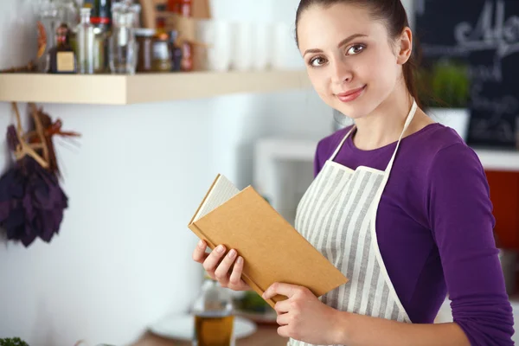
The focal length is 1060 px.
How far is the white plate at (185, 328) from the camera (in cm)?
261.7
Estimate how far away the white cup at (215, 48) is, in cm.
239.7
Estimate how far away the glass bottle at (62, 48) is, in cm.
193.7
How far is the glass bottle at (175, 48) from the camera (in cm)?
222.9
